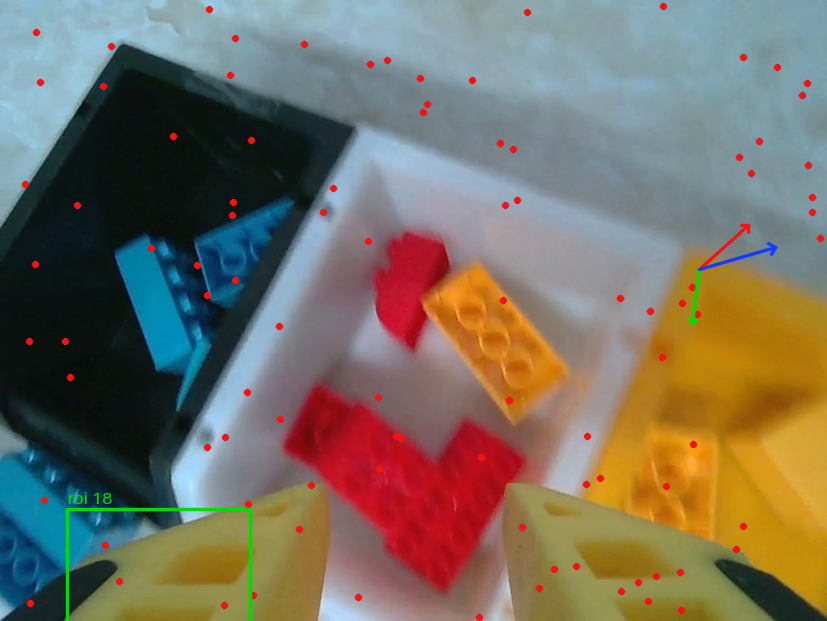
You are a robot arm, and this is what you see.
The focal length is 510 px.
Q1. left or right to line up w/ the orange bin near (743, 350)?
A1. Right.

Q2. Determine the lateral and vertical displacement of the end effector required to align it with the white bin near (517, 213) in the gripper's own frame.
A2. Right 3.6cm; up 2.7cm.

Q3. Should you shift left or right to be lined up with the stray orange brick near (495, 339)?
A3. Right.

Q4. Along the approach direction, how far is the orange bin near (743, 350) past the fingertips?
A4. 9.4cm.

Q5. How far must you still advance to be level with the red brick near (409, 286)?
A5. 13.4cm.

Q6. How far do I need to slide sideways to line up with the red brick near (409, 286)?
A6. Left 0.2cm.

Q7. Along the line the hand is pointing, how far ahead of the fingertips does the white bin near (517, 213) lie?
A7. 10.7cm.

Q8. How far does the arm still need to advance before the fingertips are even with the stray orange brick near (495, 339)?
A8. 12.2cm.

